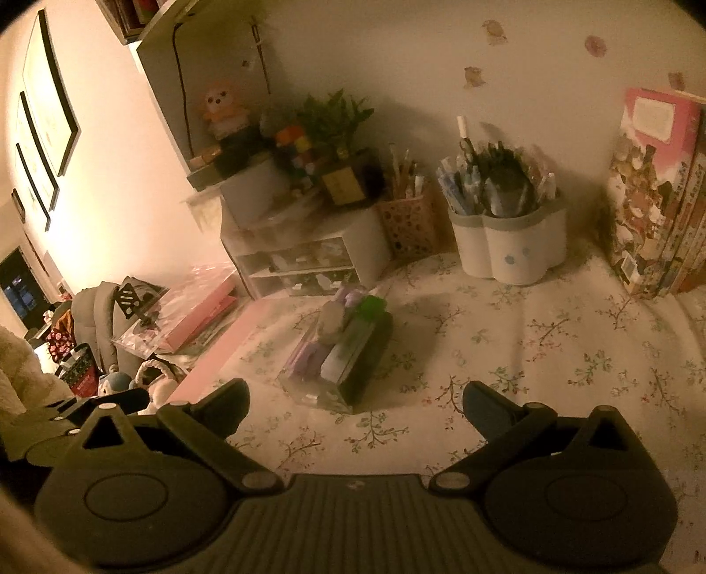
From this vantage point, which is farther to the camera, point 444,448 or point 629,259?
point 629,259

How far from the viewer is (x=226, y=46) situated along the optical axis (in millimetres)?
411

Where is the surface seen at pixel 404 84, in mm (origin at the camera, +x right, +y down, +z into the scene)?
(71, -322, 395)

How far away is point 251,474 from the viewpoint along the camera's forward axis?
5.7 cm

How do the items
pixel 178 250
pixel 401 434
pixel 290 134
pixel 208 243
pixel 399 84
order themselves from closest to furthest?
pixel 401 434, pixel 399 84, pixel 290 134, pixel 208 243, pixel 178 250

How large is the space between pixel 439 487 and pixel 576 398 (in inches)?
9.64

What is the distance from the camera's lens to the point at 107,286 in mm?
1299

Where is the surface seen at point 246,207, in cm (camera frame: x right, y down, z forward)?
(-15.7, -14.3, 43.8)

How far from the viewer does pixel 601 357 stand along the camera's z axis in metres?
0.241

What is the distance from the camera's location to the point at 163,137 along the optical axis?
606 millimetres

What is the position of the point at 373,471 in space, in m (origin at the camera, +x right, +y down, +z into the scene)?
(0.014, 0.137, 0.250)

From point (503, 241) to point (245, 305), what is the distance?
63.1 cm

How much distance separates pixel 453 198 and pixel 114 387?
93.6 centimetres

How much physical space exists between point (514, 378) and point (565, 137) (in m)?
0.339

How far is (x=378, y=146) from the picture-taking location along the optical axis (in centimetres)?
47.2

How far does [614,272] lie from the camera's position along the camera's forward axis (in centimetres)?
30.0

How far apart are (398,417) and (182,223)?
775mm

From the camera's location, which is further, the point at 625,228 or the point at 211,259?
the point at 211,259

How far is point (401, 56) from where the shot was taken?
14.39 inches

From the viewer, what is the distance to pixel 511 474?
0.055 meters

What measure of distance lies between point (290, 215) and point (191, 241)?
523 millimetres

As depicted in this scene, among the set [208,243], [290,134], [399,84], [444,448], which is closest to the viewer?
[444,448]

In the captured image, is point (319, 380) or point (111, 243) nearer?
point (319, 380)
